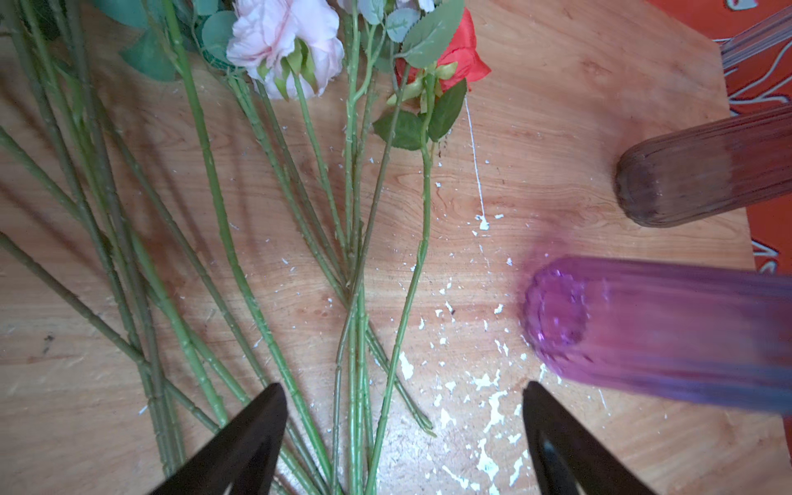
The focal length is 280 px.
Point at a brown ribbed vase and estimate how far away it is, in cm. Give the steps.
Pixel: (706, 171)
Endpoints: (697, 126), (720, 212)
Size in pixels = √((720 - 697)² + (212 - 126)²) = 89 px
Real size ≈ 9.0 cm
Distance = focal length × real size / size in pixels = 280 × 9.0 / 89 = 28.3 cm
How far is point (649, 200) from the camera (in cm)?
32.9
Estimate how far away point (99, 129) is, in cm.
14.8
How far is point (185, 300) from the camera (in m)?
0.176
